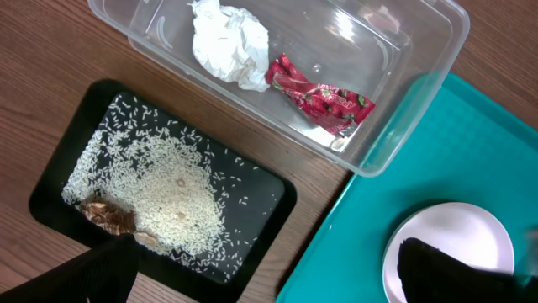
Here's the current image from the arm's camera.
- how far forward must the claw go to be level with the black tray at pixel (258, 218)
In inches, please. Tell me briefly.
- 8.6 in or so.
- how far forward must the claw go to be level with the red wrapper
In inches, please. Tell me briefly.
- 9.0 in or so.
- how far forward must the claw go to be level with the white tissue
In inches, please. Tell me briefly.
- 10.1 in or so.
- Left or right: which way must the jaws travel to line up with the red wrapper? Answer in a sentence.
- It's right for the red wrapper.
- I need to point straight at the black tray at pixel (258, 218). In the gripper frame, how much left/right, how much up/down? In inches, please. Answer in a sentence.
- The gripper should go 0.6 in left and 6.6 in down.
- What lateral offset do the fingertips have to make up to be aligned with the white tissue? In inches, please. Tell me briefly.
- Something like 1.7 in left.
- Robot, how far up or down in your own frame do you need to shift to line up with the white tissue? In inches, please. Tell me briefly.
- 1.9 in up in the tool frame.
